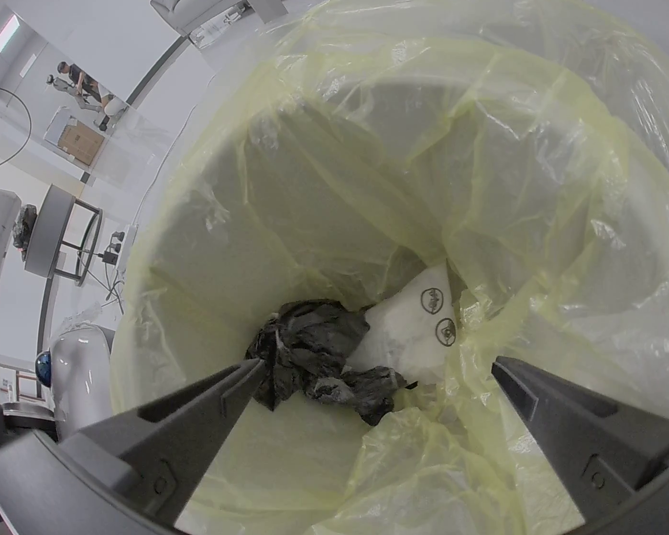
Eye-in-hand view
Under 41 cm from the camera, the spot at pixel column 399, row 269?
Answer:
Yes
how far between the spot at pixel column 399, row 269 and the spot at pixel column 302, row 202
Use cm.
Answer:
10.2 cm
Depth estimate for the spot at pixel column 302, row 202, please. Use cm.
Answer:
13.9 cm
